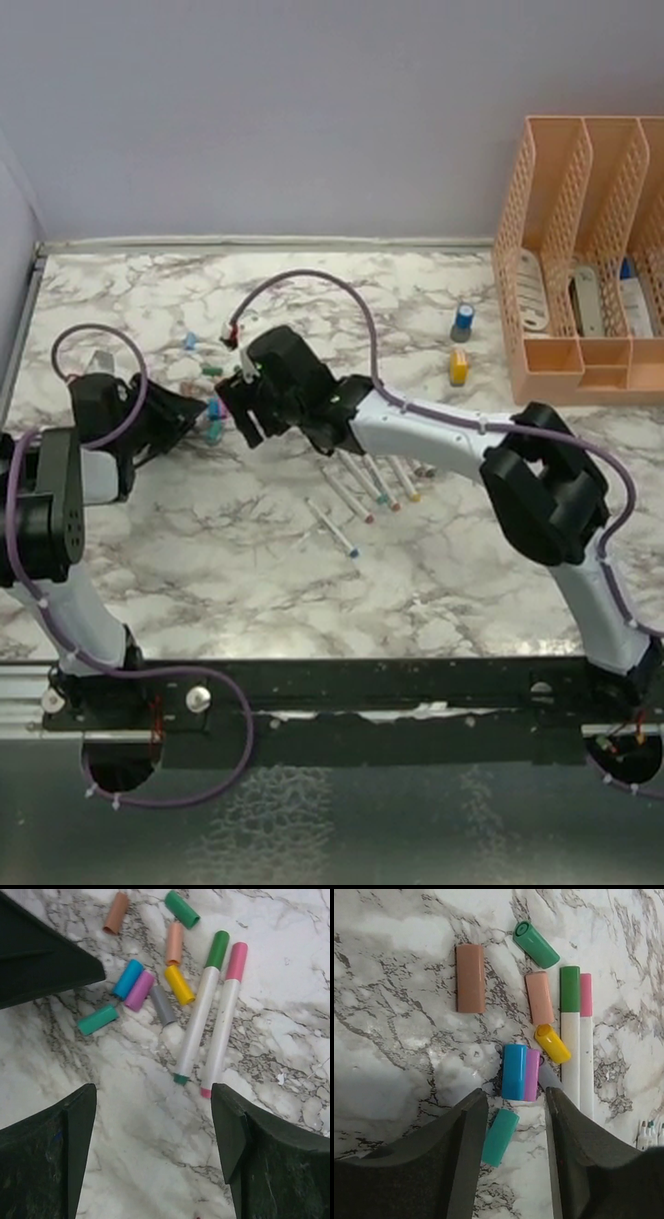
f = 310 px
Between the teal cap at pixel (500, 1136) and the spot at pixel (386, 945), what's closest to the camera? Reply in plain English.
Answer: That's the spot at pixel (386, 945).
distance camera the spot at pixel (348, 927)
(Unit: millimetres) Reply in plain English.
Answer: Estimated at 111 mm.
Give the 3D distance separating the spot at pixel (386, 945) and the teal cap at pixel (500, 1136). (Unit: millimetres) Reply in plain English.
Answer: Best guess: 106 mm.
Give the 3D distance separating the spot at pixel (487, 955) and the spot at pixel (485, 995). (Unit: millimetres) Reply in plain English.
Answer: My estimate is 20 mm.
